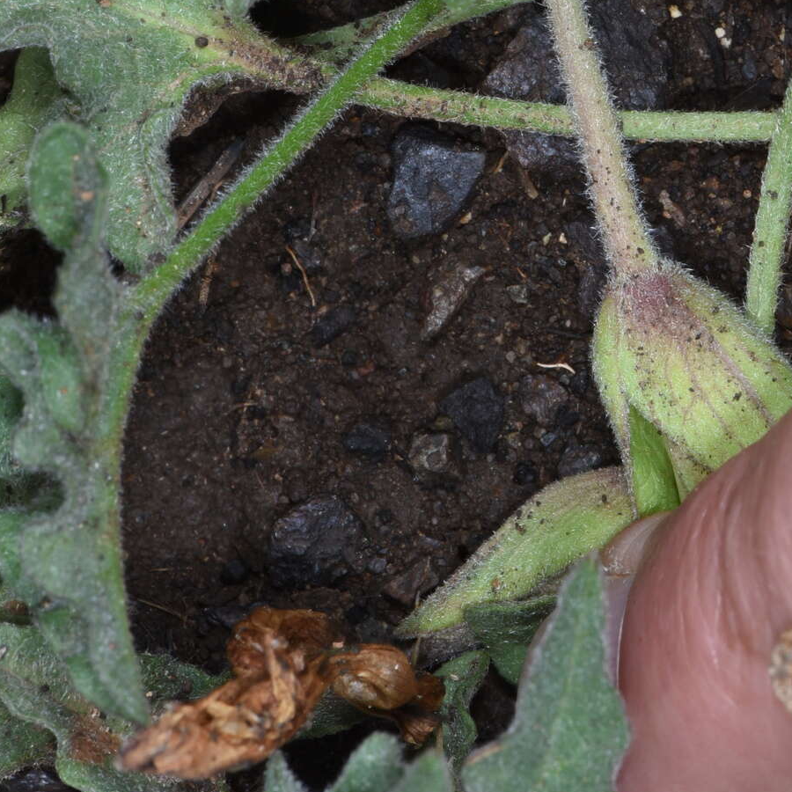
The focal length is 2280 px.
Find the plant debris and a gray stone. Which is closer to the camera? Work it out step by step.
Plant debris: at (281, 697), depth ≈ 13.6 cm
Gray stone: at (429, 181), depth ≈ 16.2 cm
Compare the depths: 13.6 < 16.2
Closer: plant debris
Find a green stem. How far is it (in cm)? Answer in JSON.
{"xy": [651, 124], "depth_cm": 15.4}
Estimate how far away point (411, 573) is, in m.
0.156
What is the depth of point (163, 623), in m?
0.155
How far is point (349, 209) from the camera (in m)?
0.162
